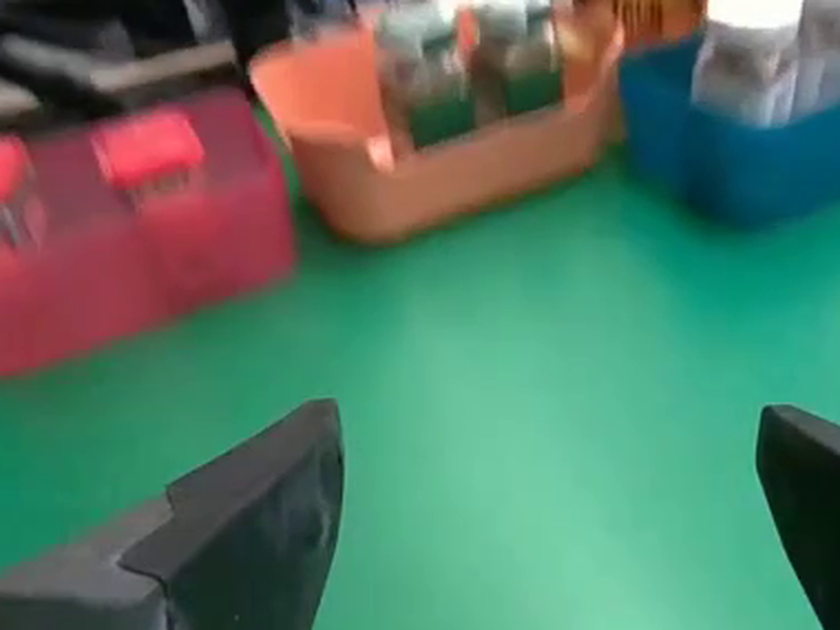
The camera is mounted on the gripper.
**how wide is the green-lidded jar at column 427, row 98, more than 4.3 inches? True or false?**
false

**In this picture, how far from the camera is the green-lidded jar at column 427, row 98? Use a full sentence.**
Relative to the camera, the green-lidded jar at column 427, row 98 sits at a depth of 15.0 inches.

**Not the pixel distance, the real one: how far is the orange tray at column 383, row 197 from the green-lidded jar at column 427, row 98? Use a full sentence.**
The green-lidded jar at column 427, row 98 lies at a distance from the orange tray at column 383, row 197 of about 2.3 inches.

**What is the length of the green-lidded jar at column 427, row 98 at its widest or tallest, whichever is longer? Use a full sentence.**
Based on the photo, the length of the green-lidded jar at column 427, row 98 is estimated at 2.9 inches.

